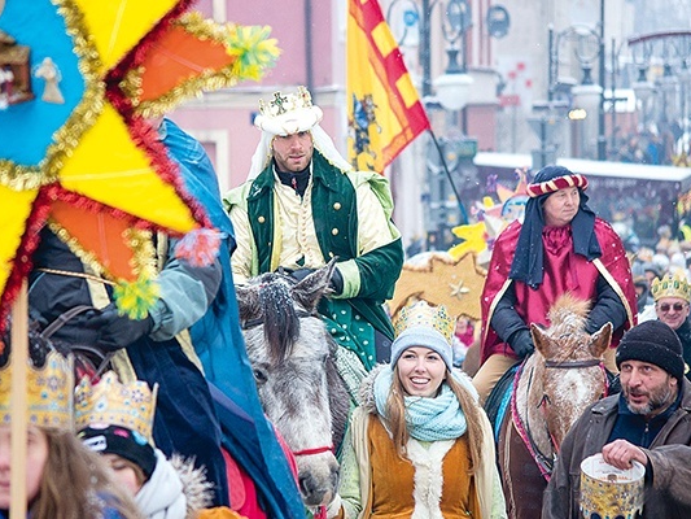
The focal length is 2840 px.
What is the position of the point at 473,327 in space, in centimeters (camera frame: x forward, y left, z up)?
(2456, -111, -59)

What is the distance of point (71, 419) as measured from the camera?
7.02 m

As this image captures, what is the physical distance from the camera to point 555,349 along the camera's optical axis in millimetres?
13680

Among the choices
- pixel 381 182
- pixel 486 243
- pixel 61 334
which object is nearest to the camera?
pixel 61 334

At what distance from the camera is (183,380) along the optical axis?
8.60m

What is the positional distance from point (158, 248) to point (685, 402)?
3.33 m

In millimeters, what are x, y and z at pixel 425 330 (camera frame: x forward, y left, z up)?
(12107, -342, -301)

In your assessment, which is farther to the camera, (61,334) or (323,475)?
(323,475)

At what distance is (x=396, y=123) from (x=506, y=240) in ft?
20.7

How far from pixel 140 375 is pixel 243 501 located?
71cm

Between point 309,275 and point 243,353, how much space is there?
8.83 feet

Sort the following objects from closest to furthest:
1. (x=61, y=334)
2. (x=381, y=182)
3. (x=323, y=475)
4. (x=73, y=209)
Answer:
(x=73, y=209) < (x=61, y=334) < (x=323, y=475) < (x=381, y=182)

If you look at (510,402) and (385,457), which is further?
(510,402)

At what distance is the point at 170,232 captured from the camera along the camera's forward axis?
6652 millimetres

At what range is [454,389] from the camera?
39.4ft

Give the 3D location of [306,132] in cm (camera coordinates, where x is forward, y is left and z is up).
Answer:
(1334, 18, 59)

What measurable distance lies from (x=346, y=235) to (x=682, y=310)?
204 inches

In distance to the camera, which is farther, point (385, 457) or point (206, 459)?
point (385, 457)

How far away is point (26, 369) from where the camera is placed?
6595 millimetres

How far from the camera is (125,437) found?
7188 mm

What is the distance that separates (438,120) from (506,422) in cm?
6477

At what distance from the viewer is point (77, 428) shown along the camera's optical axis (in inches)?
285

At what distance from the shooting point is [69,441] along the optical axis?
22.5ft
